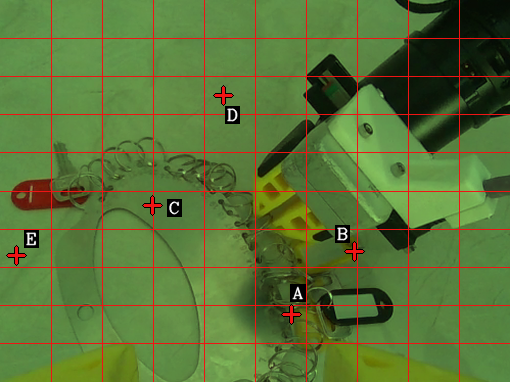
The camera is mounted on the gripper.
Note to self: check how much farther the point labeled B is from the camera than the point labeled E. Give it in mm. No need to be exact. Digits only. 37
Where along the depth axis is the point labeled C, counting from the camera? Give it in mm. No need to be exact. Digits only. 264
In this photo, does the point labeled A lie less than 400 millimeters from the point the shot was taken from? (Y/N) Y
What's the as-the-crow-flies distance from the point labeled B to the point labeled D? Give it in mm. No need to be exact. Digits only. 164
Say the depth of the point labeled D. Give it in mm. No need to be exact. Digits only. 334
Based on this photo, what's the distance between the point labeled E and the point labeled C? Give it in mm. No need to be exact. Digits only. 88
